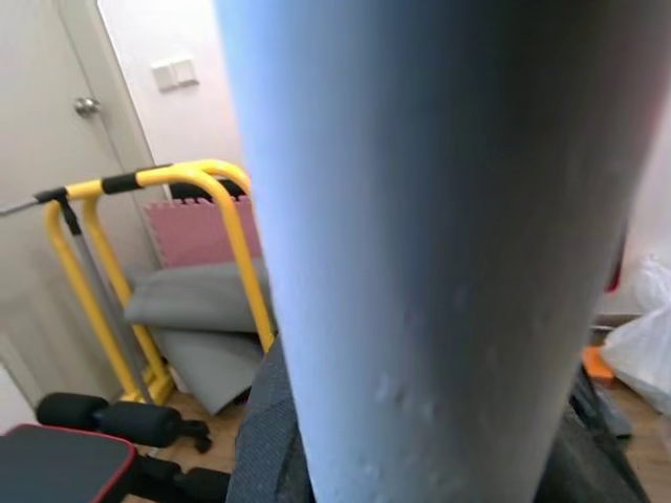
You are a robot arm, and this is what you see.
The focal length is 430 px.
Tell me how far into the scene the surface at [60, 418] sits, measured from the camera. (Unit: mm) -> 754 millimeters.
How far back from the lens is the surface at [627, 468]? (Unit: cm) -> 7 centimeters.
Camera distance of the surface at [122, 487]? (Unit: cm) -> 60 centimeters.
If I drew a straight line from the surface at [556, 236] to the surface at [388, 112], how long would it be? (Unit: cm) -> 2 centimeters.
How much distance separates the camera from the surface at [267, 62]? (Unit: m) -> 0.04 meters.
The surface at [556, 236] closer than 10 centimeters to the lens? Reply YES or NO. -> YES.
